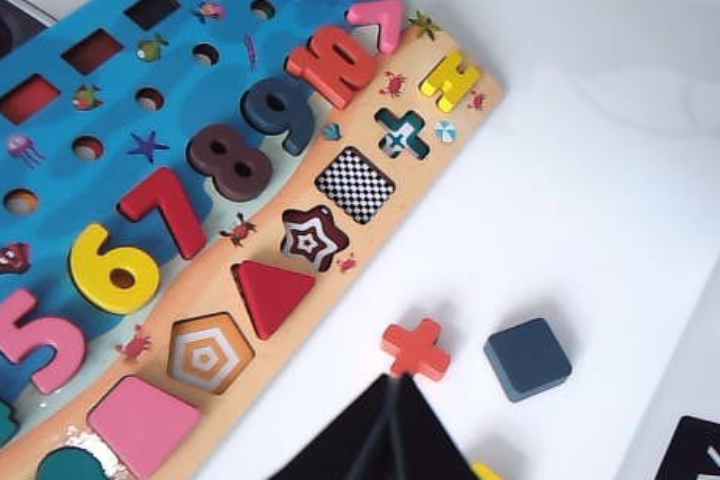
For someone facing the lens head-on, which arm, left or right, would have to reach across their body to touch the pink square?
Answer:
Left.
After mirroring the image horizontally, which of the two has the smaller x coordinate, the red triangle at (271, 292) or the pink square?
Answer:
The red triangle.
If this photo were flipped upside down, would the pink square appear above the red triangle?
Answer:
Yes.
